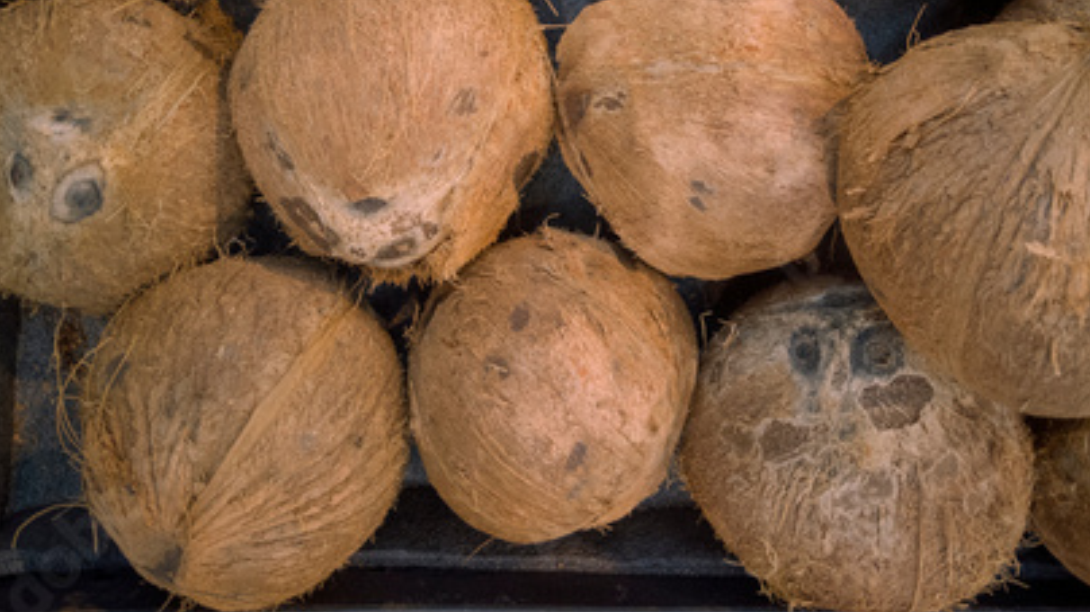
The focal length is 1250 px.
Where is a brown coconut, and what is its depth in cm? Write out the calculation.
Position in the image: (851, 459)
Opposite edges: (710, 346), (999, 578)
Span in pixels = √((999 − 710)² + (578 − 346)²) = 371 px
Physical span ≈ 12.0 cm
Distance from the camera = focal length × physical span / span in pixels = 1250 × 12.0 / 371 = 40.4 cm
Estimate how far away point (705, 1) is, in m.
0.402
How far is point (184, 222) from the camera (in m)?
0.422
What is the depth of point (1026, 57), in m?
0.350
